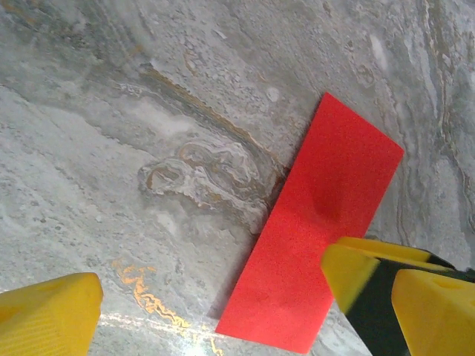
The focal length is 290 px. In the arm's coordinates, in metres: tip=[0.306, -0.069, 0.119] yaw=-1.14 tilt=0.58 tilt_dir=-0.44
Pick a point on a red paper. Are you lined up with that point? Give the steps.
Red paper: at (346, 162)
Spot straight below the gripper: (171, 221)
Gap right in the picture ≈ 0.145 m
Gap up in the picture ≈ 0.035 m
Picture right, in the arm's axes = (cos(yaw), sin(yaw)) = (cos(-1.14), sin(-1.14)) = (0.418, -0.909)
Picture up, in the arm's axes = (-sin(yaw), cos(yaw)) = (0.909, 0.418)
Move = gap right × picture right + gap up × picture up = 0.145 × (0.418, -0.909) + 0.035 × (0.909, 0.418) = (0.092, -0.117) m
Goal = tip + move = (0.306, -0.069) + (0.092, -0.117) = (0.398, -0.186) m
Length of the move = √(0.092² + (-0.117)²) = 0.149 m
Lined up (within 0.02 m)? 0.149 ≥ 0.02, so no
